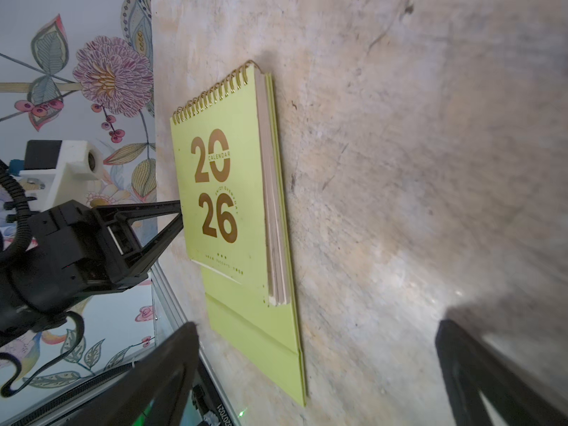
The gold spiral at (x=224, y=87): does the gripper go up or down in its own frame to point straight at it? Up
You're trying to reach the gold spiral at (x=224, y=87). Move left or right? Left
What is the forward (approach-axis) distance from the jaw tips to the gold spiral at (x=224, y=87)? 10.6 cm
